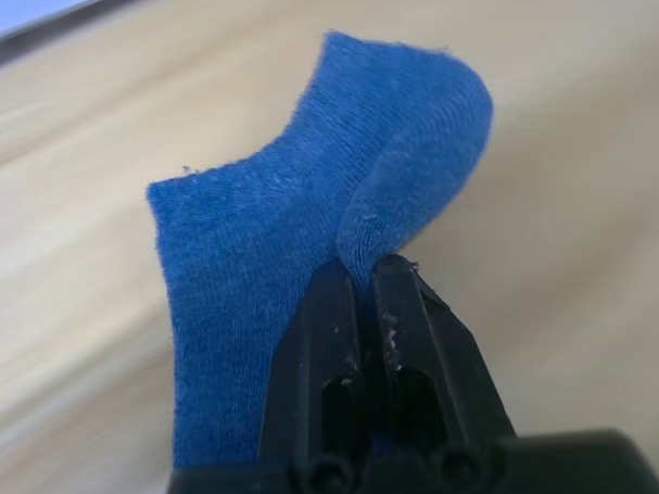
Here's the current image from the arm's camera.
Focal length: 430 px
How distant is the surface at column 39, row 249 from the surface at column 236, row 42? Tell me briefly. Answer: Around 10.3cm, point to point.
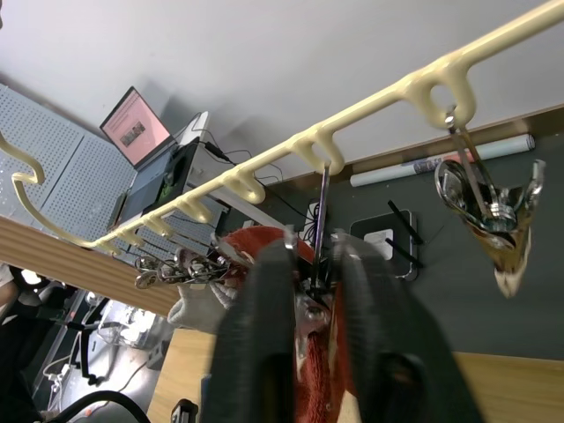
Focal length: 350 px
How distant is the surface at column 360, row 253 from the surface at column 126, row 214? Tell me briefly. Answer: Around 141.2cm, point to point.
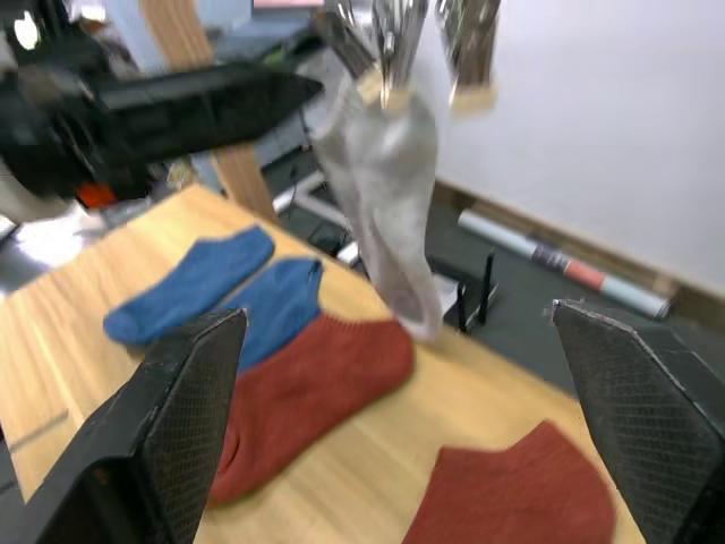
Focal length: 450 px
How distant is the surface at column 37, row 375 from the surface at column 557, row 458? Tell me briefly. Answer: Around 45.6cm, point to point.
